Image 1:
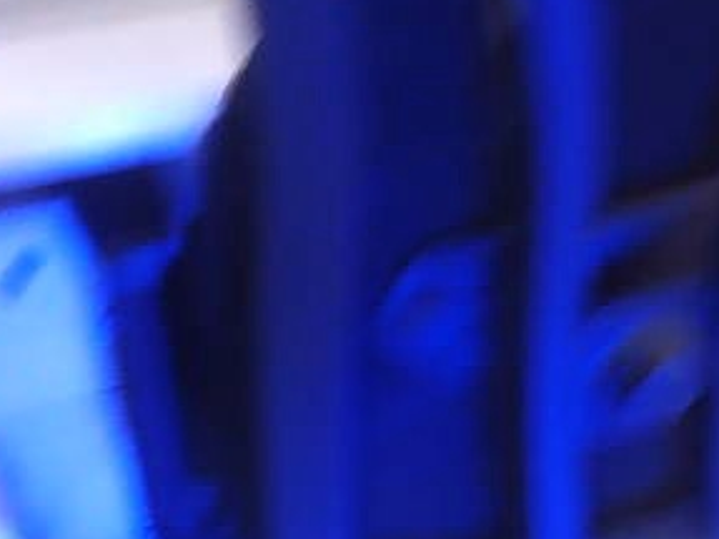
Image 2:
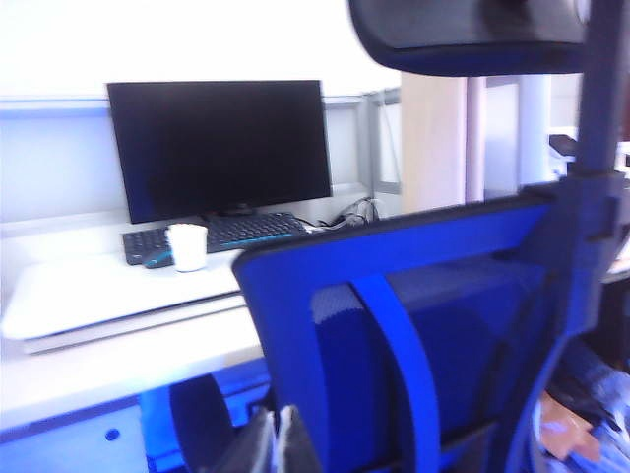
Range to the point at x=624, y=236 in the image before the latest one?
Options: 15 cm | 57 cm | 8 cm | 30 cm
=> 57 cm
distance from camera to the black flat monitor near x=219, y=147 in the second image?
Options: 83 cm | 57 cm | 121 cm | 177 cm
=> 121 cm
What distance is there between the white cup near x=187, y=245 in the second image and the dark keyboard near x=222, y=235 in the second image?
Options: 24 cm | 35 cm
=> 24 cm
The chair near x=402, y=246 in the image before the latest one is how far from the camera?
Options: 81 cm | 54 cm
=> 54 cm
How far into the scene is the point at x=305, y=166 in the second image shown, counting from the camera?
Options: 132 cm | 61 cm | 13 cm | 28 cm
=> 132 cm
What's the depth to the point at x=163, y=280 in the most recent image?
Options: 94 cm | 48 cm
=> 94 cm
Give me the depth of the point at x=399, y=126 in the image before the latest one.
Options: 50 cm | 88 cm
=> 50 cm
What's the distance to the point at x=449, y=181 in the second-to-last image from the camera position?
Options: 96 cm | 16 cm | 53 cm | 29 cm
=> 53 cm
